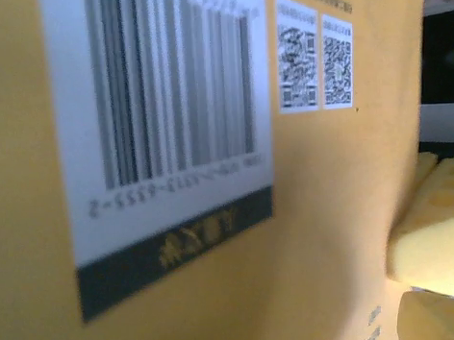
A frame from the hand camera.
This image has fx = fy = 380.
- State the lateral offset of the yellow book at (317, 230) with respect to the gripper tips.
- Right by 1.0 centimeters.
